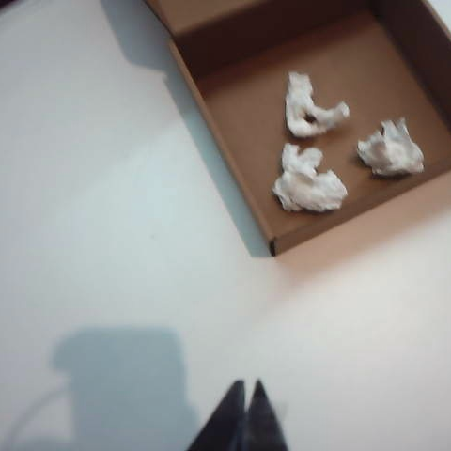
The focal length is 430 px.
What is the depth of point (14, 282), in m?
0.348
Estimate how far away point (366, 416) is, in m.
0.331
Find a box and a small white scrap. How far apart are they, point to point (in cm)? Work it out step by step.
Box: at (385, 56), depth ≈ 40.8 cm
Small white scrap: at (302, 188), depth ≈ 35.0 cm
Gap in the image plane ≈ 15.4 cm
Depth gap = 40.8 − 35.0 = 5.8 cm
Straight-line distance = √(gap in the image plane² + depth gap²) = √(15.4² + 5.8²) = 16.5 cm
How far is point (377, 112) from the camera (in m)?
0.393
